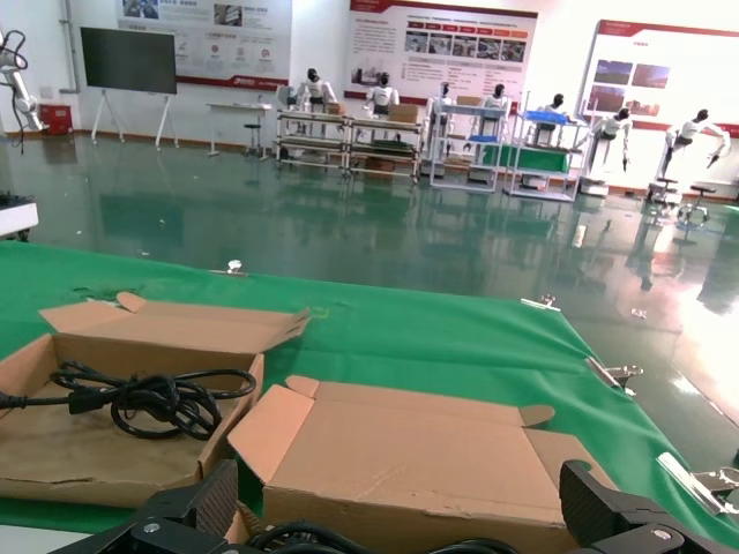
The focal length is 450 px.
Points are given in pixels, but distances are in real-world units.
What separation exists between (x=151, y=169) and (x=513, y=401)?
5.44 m

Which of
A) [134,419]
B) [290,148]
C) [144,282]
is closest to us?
[134,419]

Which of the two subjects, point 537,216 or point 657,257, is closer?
point 657,257

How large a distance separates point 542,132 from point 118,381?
5.91 meters

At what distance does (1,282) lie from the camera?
72.2 centimetres

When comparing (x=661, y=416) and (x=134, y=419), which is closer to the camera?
(x=134, y=419)

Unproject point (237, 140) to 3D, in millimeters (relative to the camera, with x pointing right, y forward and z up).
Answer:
(-1836, 6152, 1908)

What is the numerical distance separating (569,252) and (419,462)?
385.6 cm

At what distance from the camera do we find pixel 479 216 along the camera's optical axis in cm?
468.1

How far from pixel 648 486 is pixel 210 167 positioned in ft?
18.53

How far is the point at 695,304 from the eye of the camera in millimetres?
3065

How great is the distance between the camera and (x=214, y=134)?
614.2 cm

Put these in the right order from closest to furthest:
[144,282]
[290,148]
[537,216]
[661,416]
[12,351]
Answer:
[12,351] → [144,282] → [661,416] → [537,216] → [290,148]

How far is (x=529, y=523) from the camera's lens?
1.012ft

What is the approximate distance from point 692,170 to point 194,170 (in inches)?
244.44

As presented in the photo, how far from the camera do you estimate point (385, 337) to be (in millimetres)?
672

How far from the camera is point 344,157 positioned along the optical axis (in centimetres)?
564.5

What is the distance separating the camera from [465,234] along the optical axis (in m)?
4.04

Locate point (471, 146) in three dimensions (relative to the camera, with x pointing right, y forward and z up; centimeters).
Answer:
(125.6, 569.4, 169.0)

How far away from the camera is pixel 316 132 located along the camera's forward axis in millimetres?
5682

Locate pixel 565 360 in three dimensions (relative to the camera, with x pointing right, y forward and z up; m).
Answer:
(0.278, 0.649, -0.116)

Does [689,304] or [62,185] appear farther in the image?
[62,185]

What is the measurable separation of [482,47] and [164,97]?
13.673ft
